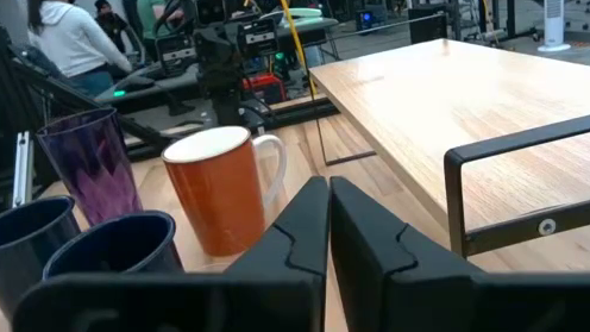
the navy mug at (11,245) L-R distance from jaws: left by 26.2 cm
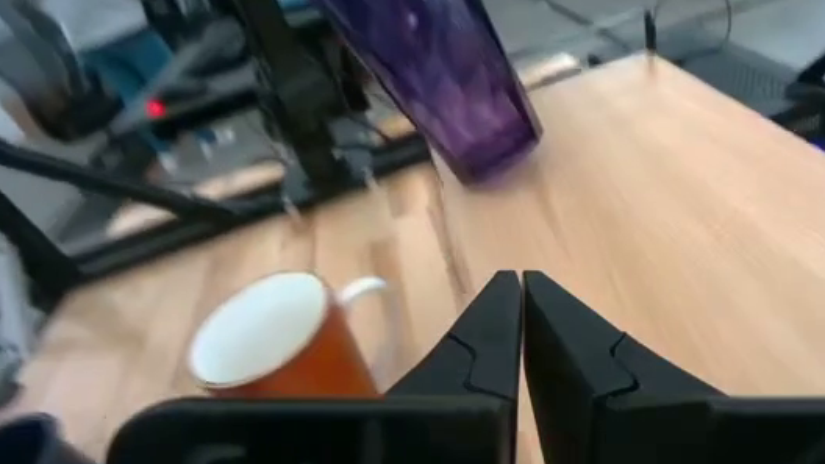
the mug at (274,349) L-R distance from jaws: left by 12.9 cm
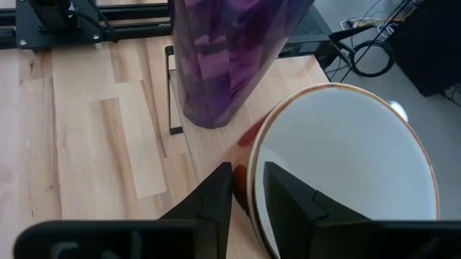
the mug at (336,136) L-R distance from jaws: right by 5.0 cm
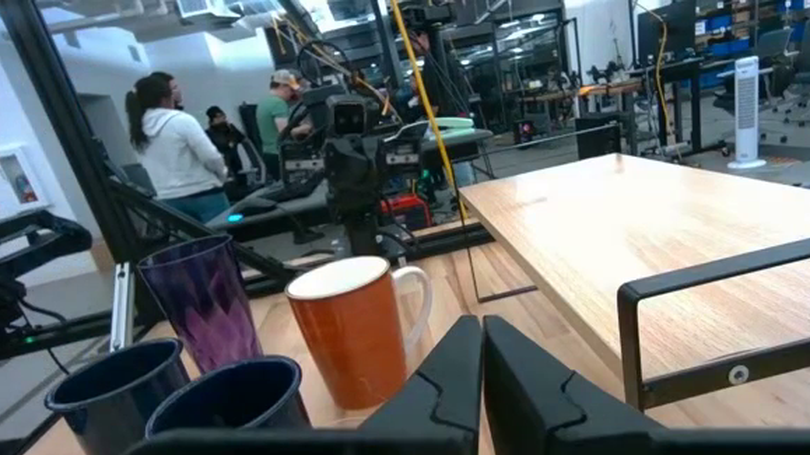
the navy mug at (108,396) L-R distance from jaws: left by 26.3 cm
